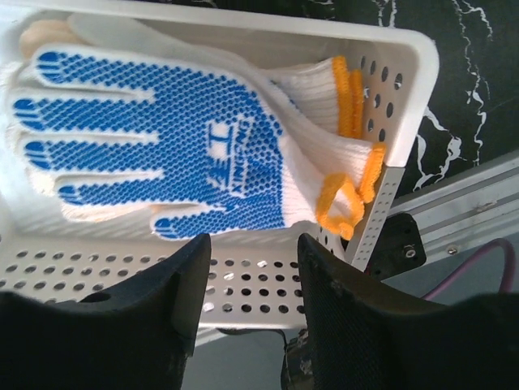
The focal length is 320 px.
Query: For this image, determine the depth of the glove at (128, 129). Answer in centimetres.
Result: Somewhere near 19.5 centimetres.
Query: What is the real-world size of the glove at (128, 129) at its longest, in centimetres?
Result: Maybe 19.2 centimetres.
